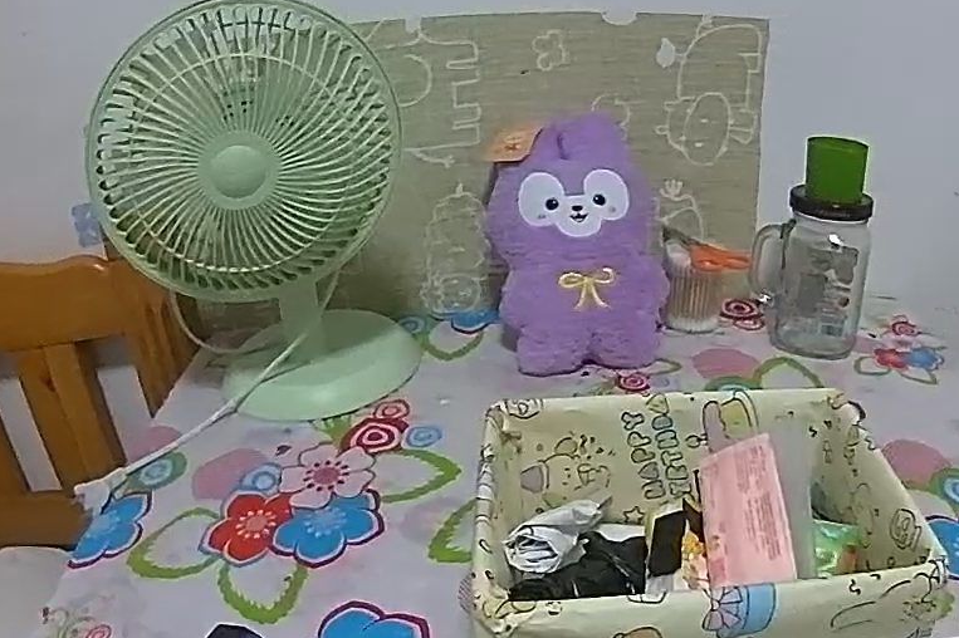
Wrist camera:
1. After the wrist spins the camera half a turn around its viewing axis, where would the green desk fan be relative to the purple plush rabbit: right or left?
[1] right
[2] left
1
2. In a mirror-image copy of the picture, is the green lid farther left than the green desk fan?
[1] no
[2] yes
2
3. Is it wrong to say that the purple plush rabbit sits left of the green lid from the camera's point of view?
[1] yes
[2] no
2
